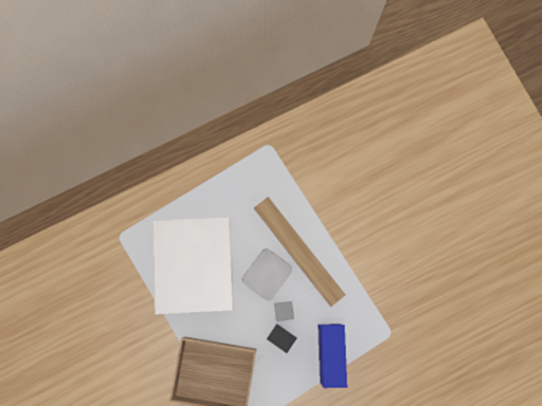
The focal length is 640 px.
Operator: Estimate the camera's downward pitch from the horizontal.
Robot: ~81°.
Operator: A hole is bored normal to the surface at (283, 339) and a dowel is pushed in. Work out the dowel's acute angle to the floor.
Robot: ~90°.
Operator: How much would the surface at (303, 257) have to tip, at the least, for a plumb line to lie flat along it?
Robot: ~89°.
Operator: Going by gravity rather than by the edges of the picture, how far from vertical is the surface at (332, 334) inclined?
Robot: ~90°.
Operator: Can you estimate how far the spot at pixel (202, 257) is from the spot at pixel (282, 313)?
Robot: ~5.8 inches.
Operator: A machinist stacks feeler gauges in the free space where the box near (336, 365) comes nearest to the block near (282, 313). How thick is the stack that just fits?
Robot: ~1.5 inches.
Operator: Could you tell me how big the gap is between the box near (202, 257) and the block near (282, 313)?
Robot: ~2.5 inches.
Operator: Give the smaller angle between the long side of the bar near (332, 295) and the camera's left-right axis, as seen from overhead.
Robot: ~52°.
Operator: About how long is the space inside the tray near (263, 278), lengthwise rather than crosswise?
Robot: ~2.5 inches.
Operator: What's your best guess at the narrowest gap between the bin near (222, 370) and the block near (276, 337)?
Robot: ~0.8 inches.
